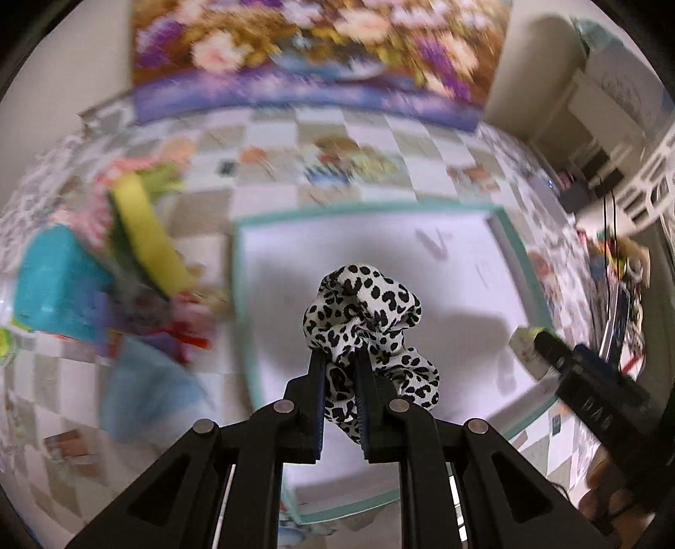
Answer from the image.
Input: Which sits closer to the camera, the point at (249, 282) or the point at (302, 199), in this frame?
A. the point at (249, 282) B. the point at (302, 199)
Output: A
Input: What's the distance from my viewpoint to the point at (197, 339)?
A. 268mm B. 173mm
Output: B
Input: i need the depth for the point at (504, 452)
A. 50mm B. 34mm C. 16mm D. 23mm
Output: A
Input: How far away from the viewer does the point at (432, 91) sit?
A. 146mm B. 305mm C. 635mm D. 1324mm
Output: B
